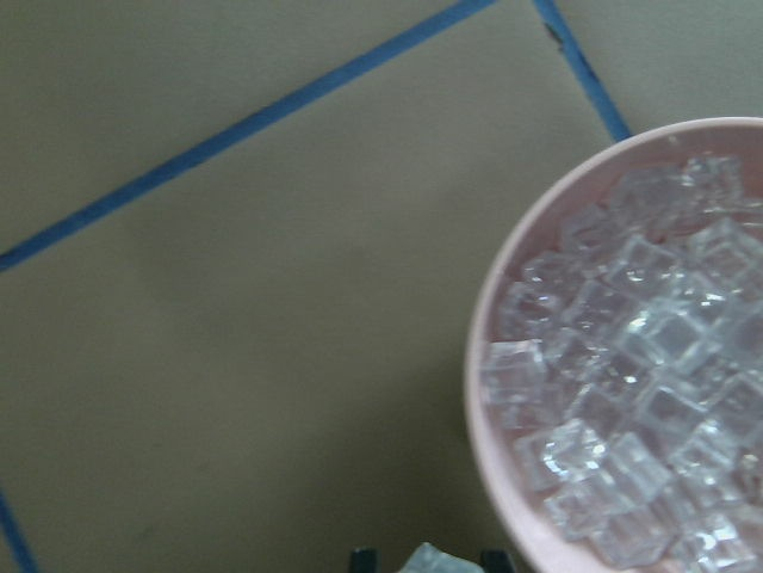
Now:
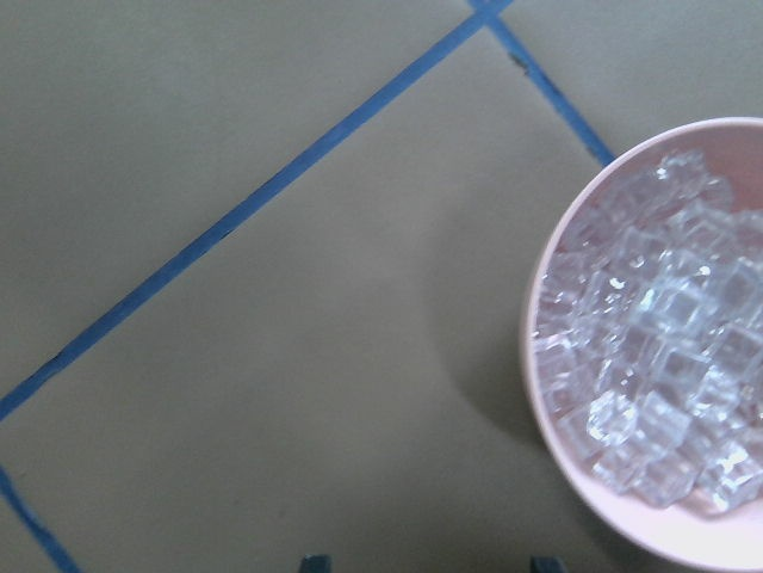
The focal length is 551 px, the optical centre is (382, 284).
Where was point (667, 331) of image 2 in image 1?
[660, 365]
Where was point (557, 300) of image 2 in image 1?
[537, 303]
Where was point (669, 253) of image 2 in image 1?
[680, 275]
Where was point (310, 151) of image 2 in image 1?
[303, 92]
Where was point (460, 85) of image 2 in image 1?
[484, 49]
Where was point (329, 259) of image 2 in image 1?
[300, 214]
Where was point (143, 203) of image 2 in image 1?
[114, 116]
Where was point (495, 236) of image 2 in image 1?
[489, 225]
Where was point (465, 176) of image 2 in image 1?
[469, 151]
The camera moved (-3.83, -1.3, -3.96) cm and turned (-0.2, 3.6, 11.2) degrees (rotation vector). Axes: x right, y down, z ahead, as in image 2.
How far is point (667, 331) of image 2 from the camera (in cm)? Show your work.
Same point in image 1: (660, 365)
Lens distortion: small
Corrected for the turn = (660, 365) rotated by (0.2, -3.6, -11.2) degrees = (628, 310)
Parallax in x = 628 − 667 = -39 px
Pixels from centre = 628 − 382 = 246 px
Depth = (focal length × move right − pixels from centre × move ahead) / parallax = (551 × (-3.83) − 246 × (-3.96)) / (-39) = (-2110.33 − (-974.16)) / (-39) = -1136.17 / (-39) = 29.1 cm
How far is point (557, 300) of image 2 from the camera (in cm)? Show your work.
Same point in image 1: (537, 303)
Lens distortion: small
Corrected for the turn = (537, 303) rotated by (0.2, -3.6, -11.2) degrees = (501, 274)
Parallax in x = 501 − 557 = -56 px
Pixels from centre = 501 − 382 = 119 px
Depth = (focal length × move right − pixels from centre × move ahead) / parallax = (551 × (-3.83) − 119 × (-3.96)) / (-56) = (-2110.33 − (-471.24)) / (-56) = -1639.09 / (-56) = 29.3 cm
